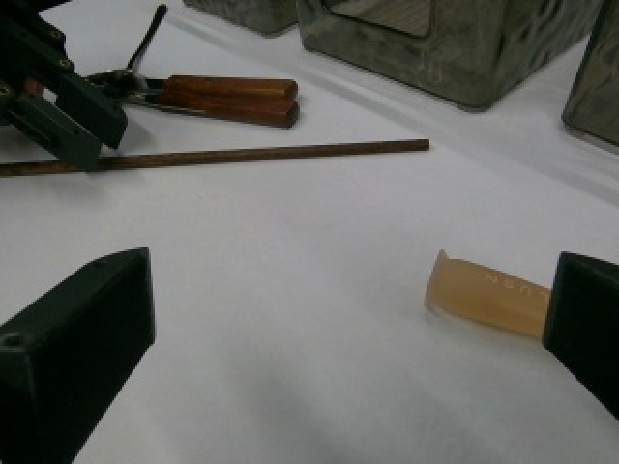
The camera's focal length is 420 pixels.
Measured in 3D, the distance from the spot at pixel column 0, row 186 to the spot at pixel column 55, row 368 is 24.0cm.
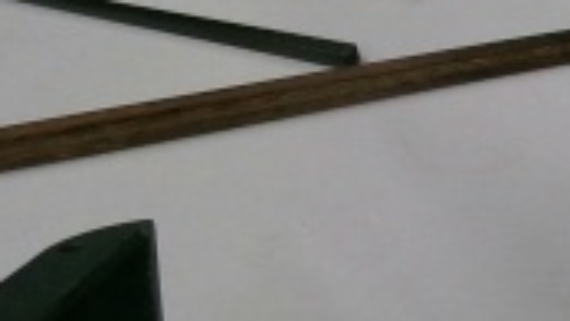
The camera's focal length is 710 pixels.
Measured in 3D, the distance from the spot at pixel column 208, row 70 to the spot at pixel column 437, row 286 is 10.9cm.
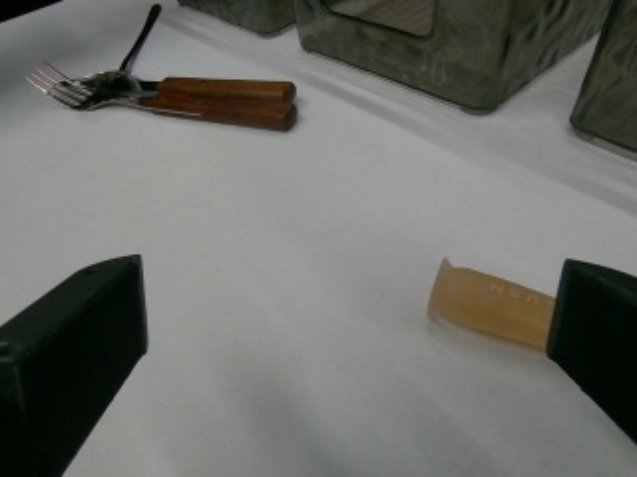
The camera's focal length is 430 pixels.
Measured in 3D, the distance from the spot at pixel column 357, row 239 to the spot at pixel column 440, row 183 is 4.8cm.
